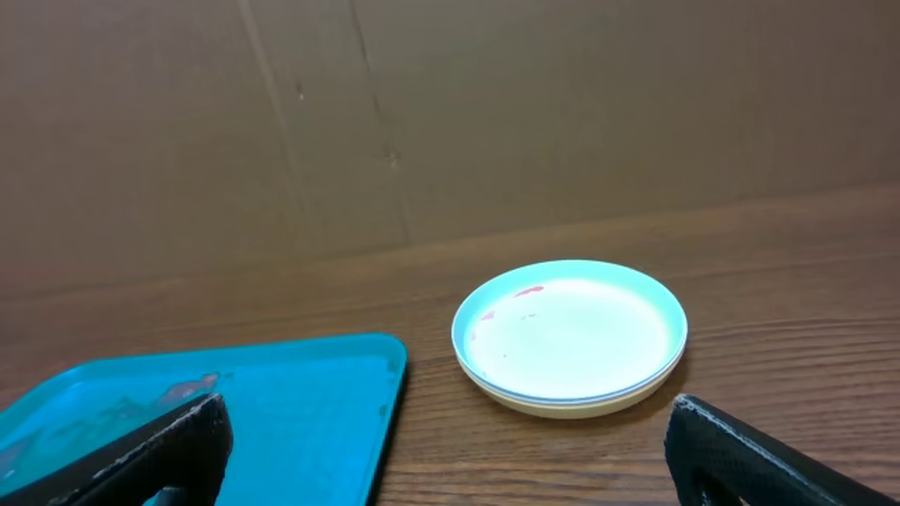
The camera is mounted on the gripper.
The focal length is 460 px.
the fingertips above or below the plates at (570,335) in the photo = below
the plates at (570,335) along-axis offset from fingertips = 25.2 cm
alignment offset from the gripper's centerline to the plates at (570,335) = 10.4 cm right and 15.5 cm down
